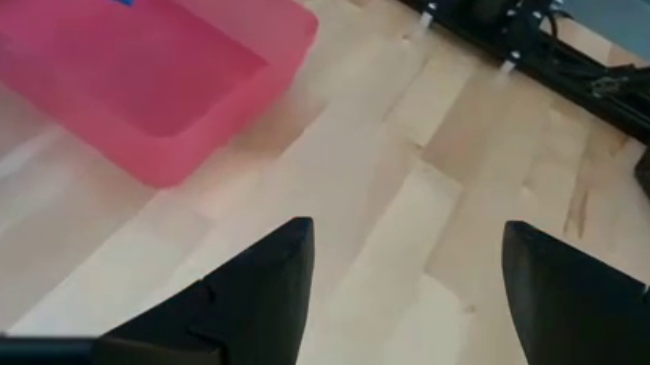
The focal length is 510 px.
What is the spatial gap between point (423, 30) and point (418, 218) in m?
0.257

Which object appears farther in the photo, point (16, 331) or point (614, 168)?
point (614, 168)

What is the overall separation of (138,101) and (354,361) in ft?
0.835

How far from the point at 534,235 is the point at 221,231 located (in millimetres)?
287

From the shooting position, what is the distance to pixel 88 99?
1.056 ft

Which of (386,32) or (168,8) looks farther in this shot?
(386,32)

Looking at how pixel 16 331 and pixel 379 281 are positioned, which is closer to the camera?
pixel 16 331

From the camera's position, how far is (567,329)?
0.253ft

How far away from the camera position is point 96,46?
0.426m

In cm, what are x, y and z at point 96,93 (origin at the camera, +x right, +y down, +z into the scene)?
(-17.6, -6.9, 39.9)

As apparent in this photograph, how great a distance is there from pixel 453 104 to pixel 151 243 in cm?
31.3

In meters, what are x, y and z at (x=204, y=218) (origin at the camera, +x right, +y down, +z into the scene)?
(-0.083, 0.025, 0.361)

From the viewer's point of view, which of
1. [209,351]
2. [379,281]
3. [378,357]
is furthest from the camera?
[379,281]

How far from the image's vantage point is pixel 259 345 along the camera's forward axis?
72mm

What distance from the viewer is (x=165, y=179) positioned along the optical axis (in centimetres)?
35.2

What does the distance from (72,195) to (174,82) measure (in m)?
0.127

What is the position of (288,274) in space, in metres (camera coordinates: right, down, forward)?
(-0.006, 0.015, 0.084)

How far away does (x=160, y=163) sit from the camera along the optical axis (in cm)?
33.3

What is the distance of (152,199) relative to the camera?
1.178 ft

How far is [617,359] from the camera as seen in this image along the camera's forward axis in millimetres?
65

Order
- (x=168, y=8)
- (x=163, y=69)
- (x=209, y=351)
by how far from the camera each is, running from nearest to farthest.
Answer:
(x=209, y=351)
(x=163, y=69)
(x=168, y=8)

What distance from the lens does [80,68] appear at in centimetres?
40.9

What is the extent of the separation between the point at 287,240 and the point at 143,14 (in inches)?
17.05
